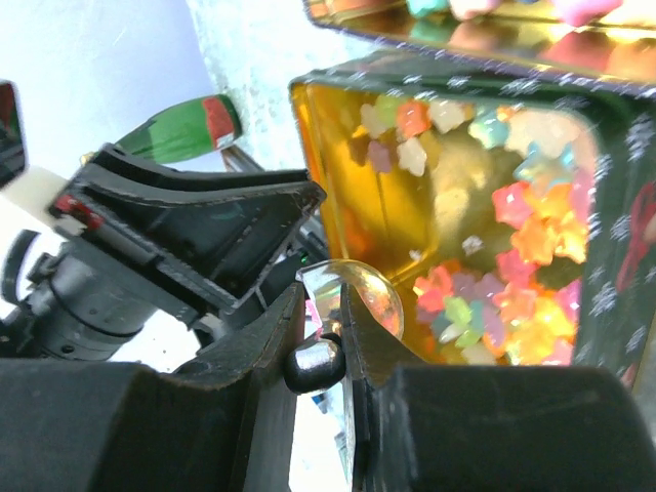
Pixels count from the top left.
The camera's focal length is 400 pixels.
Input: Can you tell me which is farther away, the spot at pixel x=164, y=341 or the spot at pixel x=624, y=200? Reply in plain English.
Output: Farther: the spot at pixel x=164, y=341
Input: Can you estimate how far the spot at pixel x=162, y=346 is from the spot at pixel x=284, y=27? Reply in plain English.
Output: 32.1 cm
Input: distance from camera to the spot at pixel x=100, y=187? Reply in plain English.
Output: The depth is 17.3 cm.
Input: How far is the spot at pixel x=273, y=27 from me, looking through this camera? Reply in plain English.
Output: 32.2 cm.
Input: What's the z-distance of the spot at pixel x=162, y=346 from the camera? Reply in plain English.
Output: Close to 40.8 cm.
